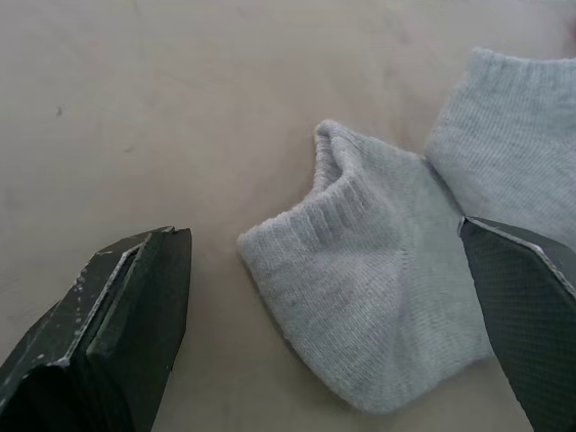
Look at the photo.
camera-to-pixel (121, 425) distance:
2.4 inches
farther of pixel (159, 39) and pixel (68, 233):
pixel (159, 39)
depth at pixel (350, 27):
7.0 inches
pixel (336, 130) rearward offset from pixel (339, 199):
1.0 inches
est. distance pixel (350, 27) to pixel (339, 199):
4.2 inches
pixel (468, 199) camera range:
5.5 inches
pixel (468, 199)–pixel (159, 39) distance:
4.6 inches
